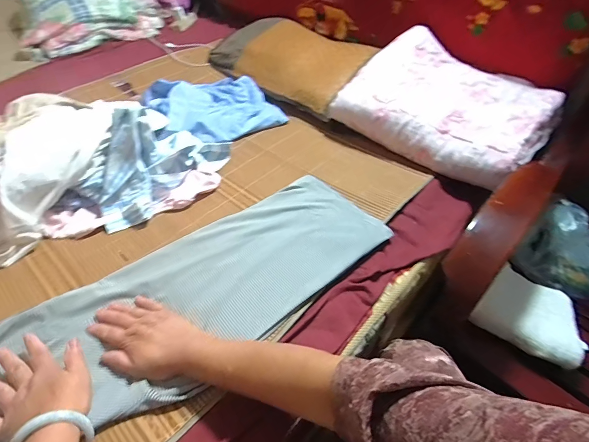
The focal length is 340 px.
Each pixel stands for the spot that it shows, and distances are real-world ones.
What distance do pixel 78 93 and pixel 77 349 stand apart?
0.822 m

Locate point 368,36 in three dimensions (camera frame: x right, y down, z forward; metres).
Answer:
(0.263, -0.656, 1.205)

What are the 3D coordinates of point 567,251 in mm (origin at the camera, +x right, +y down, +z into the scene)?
(575, 64, 712)

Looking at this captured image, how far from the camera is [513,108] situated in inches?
30.17

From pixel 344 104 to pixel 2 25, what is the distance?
1503 mm

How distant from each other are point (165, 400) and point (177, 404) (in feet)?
0.071

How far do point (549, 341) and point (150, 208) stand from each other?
2.606ft

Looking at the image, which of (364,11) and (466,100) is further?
(364,11)

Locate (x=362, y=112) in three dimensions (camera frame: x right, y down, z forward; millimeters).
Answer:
(164, -261, 811)

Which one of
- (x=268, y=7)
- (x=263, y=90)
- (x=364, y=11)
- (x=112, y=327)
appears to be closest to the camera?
(x=112, y=327)

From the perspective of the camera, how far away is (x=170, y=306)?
0.546 metres

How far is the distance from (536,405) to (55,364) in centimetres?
51.8

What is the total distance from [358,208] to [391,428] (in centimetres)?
44.9

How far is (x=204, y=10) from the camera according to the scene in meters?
1.538

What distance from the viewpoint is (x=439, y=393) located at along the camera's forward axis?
0.289m

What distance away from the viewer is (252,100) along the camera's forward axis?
101.4 centimetres

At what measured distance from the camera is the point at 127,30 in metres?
1.310

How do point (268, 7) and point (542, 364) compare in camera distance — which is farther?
point (268, 7)

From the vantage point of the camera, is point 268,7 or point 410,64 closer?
point 410,64

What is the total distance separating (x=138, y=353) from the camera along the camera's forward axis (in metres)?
0.462

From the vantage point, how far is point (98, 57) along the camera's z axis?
1218 millimetres

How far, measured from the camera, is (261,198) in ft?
2.440

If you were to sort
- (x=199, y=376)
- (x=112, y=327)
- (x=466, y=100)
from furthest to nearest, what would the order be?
(x=466, y=100) > (x=112, y=327) > (x=199, y=376)
